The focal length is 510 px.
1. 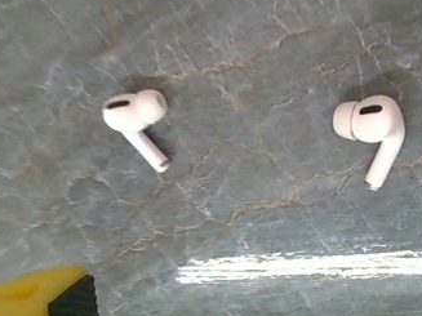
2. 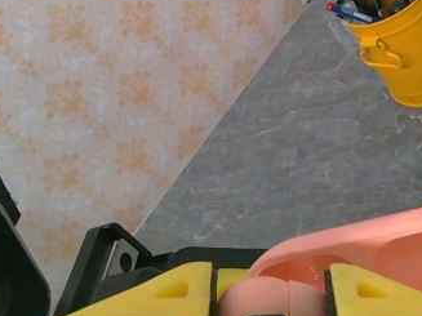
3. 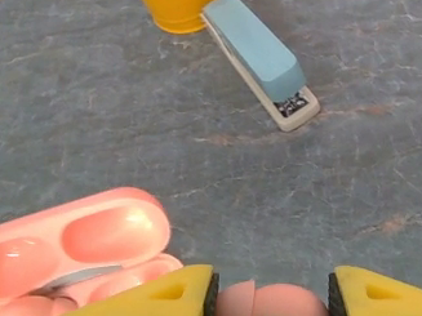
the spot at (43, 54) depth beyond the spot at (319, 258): 21cm
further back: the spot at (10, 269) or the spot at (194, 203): the spot at (194, 203)
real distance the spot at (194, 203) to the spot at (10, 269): 28cm
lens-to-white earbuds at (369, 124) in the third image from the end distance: 15cm
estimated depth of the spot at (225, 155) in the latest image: 44cm
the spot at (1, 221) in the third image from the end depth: 25cm
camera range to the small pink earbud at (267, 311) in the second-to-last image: 8cm
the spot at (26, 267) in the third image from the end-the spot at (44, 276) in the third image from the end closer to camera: the spot at (44, 276) in the third image from the end
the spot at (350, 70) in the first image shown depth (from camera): 16cm
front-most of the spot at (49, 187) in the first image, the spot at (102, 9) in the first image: the spot at (102, 9) in the first image
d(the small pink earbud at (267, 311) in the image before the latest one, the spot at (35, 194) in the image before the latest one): 63cm
